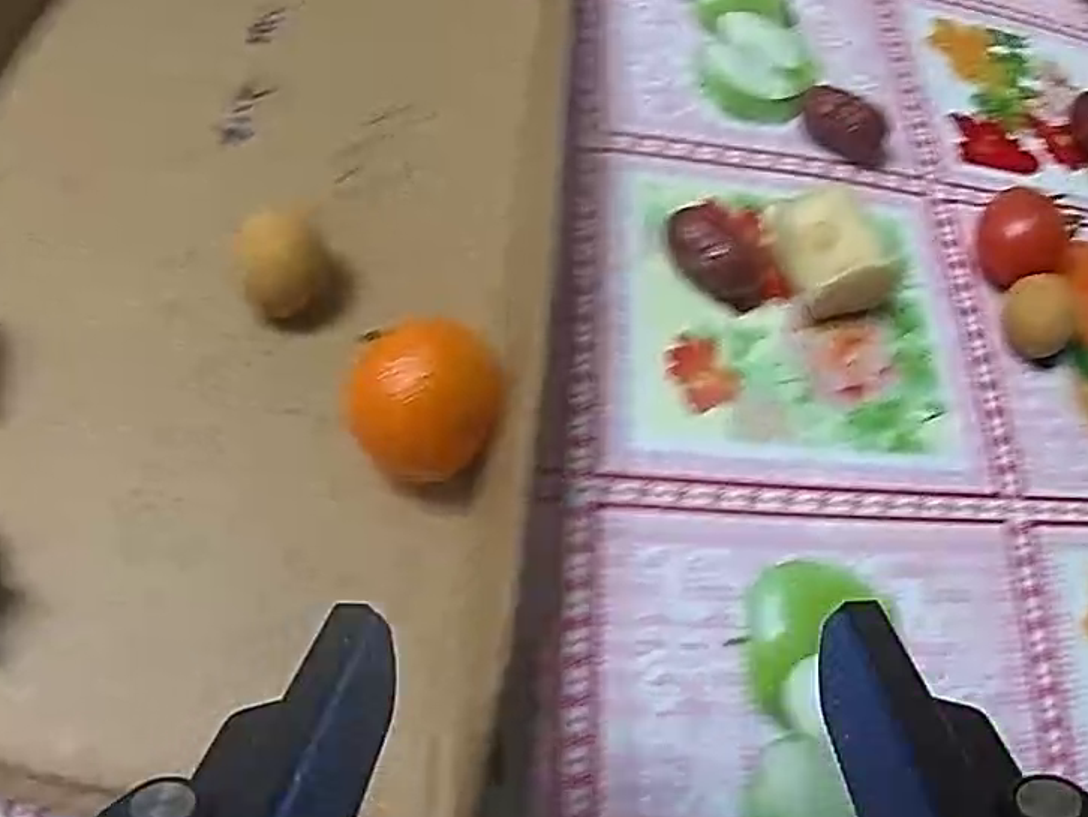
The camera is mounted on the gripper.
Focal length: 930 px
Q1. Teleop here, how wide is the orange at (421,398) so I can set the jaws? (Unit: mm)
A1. 35 mm

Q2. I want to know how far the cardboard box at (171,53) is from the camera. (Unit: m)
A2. 0.276 m

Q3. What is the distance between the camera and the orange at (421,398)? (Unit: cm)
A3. 19.2 cm

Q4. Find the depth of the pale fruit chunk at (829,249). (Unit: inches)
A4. 9.8 in

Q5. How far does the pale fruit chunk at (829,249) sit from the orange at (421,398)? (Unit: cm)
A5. 12.3 cm

